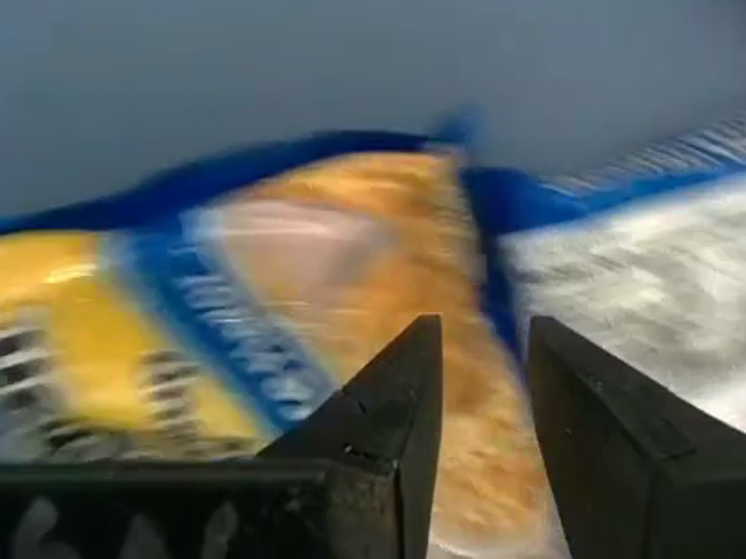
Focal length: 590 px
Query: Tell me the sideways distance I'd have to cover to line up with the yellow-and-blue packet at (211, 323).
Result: Left 54 millimetres.
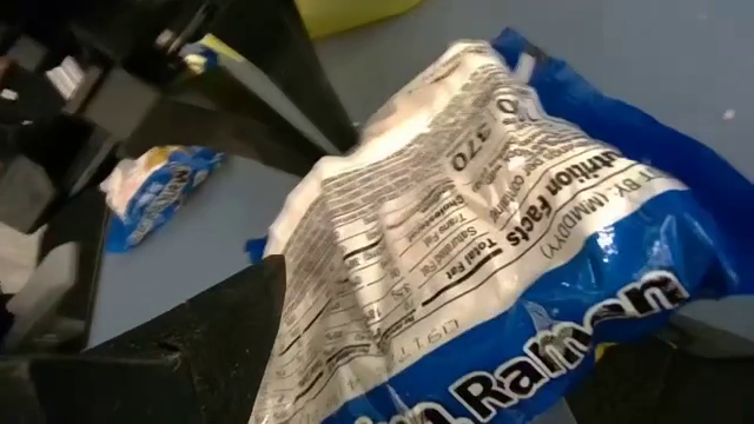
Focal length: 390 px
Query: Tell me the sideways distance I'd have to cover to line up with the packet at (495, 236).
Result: Right 13 millimetres.
